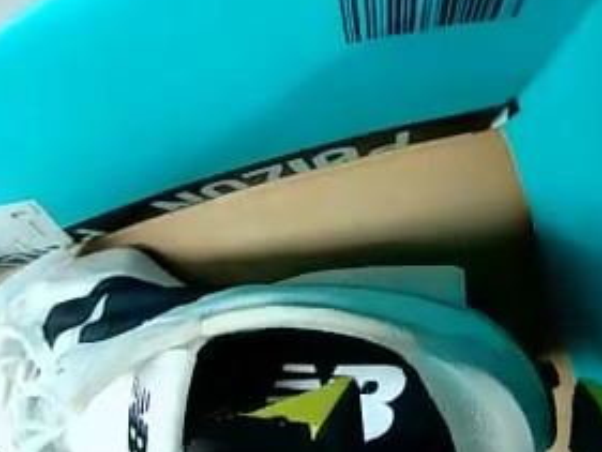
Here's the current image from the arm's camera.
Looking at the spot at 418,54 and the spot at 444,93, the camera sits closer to the spot at 418,54.
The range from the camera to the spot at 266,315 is 11.1 centimeters.
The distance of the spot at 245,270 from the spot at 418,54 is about 12.9 centimeters.
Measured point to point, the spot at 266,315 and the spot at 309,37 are 6.6 centimeters apart.
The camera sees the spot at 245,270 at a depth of 20.5 centimeters.
